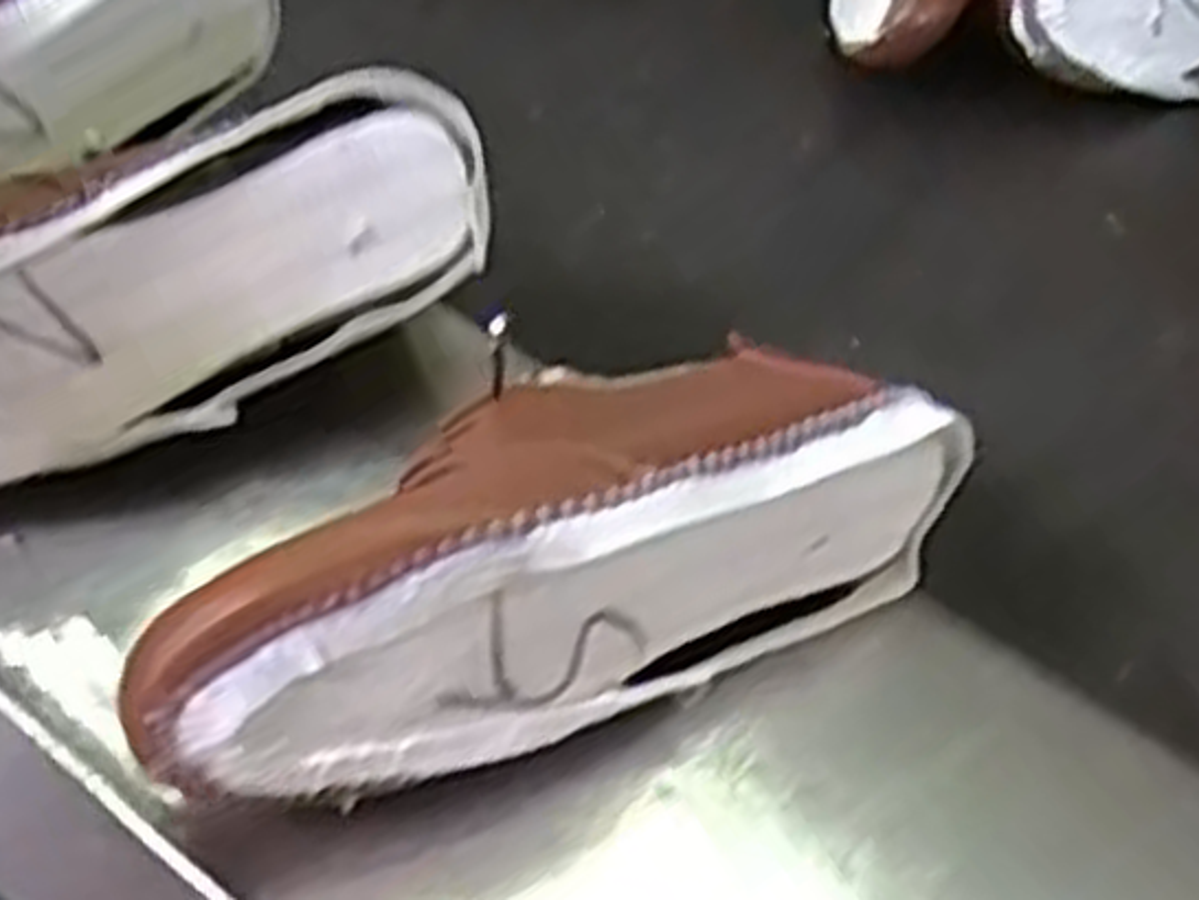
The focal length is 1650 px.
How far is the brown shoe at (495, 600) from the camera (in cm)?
46.3
